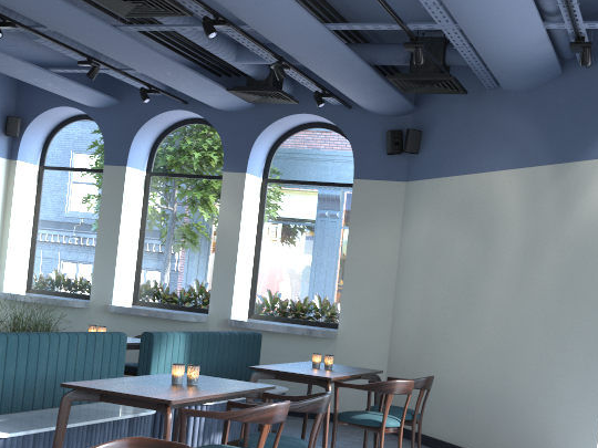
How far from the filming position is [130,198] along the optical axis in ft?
39.4

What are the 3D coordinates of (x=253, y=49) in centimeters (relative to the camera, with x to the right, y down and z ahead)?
(-41, -156, 888)

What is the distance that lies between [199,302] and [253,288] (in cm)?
73

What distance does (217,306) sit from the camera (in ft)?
37.0

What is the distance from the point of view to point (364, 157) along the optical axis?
10.8m

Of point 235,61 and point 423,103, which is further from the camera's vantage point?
point 423,103

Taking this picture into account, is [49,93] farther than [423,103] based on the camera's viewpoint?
Yes

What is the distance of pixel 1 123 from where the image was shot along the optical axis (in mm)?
12323

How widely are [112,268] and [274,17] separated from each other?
5341 mm

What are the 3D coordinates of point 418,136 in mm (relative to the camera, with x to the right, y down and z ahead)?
(1248, -914, 10433)

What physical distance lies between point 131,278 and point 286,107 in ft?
9.62

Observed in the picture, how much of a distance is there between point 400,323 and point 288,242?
6.22 feet

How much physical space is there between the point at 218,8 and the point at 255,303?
3.87 metres

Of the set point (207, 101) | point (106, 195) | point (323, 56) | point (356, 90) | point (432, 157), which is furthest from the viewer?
point (106, 195)

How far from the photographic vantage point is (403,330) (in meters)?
10.3

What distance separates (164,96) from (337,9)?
3589 millimetres

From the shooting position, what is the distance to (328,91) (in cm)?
1020

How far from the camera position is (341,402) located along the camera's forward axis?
34.9 ft

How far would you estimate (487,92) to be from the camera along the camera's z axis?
31.0ft

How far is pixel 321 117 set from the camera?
36.6 feet

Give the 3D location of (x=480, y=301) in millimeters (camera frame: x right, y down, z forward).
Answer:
(1677, 721, 9124)

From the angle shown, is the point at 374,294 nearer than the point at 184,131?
Yes

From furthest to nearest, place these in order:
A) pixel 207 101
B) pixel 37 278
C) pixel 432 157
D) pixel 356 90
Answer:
pixel 37 278, pixel 207 101, pixel 432 157, pixel 356 90
